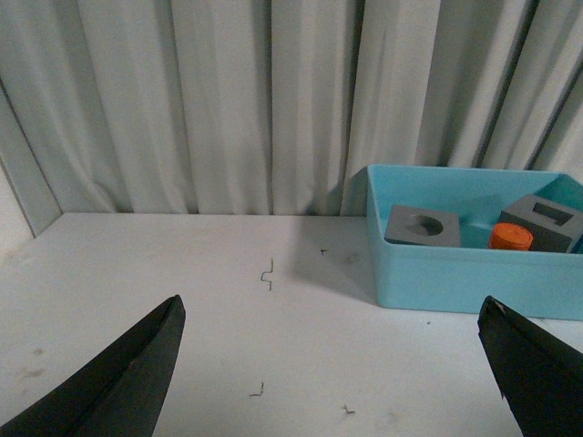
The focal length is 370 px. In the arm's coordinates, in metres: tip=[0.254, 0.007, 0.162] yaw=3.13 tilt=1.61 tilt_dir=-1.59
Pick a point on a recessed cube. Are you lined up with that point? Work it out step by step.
Recessed cube: pixel (420, 227)
Where the gripper would land if lowered straight down: below the image
Gap right in the image: about 0.170 m
Gap up in the image: about 0.346 m
Image right, in the arm's axes = (cos(yaw), sin(yaw)) = (cos(3.13), sin(3.13)) = (-1.000, 0.012)
Image up, in the arm's axes = (-sin(yaw), cos(yaw)) = (-0.012, -1.000)
Move = gap right * image right + gap up * image up = 0.170 * (-1.000, 0.012) + 0.346 * (-0.012, -1.000) = (-0.174, -0.344) m
New position = tip + move = (0.254, 0.007) + (-0.174, -0.344) = (0.080, -0.337) m
Length of the move = sqrt((-0.174)^2 + (-0.344)^2) = 0.386 m
Lined up (within 0.02 m)? 0.386 >= 0.02, so no
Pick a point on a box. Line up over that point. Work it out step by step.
Box: pixel (531, 289)
Where the gripper would land if lowered straight down: below the image
Gap right in the image: about 0.277 m
Gap up in the image: about 0.253 m
Image right, in the arm's axes = (cos(yaw), sin(yaw)) = (cos(3.13), sin(3.13)) = (-1.000, 0.012)
Image up, in the arm's axes = (-sin(yaw), cos(yaw)) = (-0.012, -1.000)
Move = gap right * image right + gap up * image up = 0.277 * (-1.000, 0.012) + 0.253 * (-0.012, -1.000) = (-0.280, -0.250) m
New position = tip + move = (0.254, 0.007) + (-0.280, -0.250) = (-0.026, -0.243) m
Length of the move = sqrt((-0.280)^2 + (-0.250)^2) = 0.375 m
Already lined up (within 0.02 m)? 0.375 >= 0.02, so no
